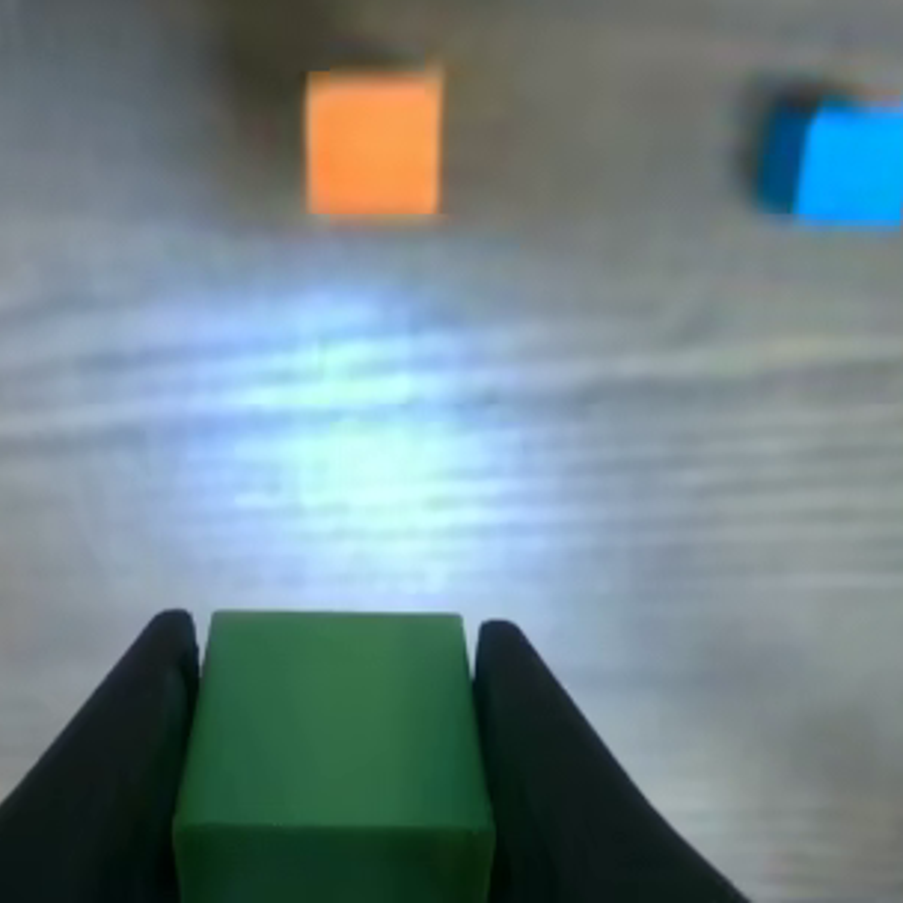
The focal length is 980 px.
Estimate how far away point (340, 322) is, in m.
0.278
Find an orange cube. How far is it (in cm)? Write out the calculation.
Location: (372, 111)
Edge pixels: (374, 72), (374, 218)
Span in pixels = 218 − 72 = 146 px
Physical span ≈ 3.1 cm
Distance from the camera = focal length × physical span / span in pixels = 980 × 3.1 / 146 = 20.8 cm
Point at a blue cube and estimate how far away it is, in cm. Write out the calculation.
Location: (842, 144)
Edge pixels: (838, 223), (844, 98)
Span in pixels = √((844 − 838)² + (223 − 98)²) = 125 px
Physical span ≈ 3.0 cm
Distance from the camera = focal length × physical span / span in pixels = 980 × 3.0 / 125 = 23.5 cm
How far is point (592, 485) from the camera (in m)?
0.288
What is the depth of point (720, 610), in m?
0.296
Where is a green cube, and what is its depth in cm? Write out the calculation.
Location: (334, 797)
Edge pixels: (188, 757), (479, 757)
Span in pixels = 479 − 188 = 291 px
Physical span ≈ 2.5 cm
Distance from the camera = focal length × physical span / span in pixels = 980 × 2.5 / 291 = 8.4 cm
